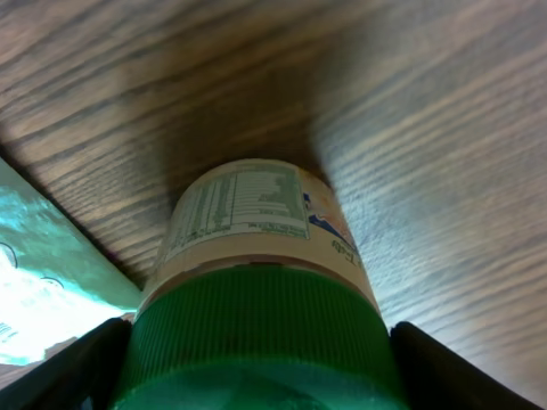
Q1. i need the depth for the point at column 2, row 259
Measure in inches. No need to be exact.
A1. about 5 inches

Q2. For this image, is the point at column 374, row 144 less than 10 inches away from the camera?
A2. yep

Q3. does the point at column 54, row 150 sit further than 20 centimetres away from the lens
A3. nope

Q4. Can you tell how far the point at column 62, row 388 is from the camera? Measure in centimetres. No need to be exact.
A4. about 6 centimetres

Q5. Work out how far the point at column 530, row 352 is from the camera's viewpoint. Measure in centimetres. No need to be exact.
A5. about 19 centimetres

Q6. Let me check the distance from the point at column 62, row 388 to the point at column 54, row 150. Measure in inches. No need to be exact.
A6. about 4 inches

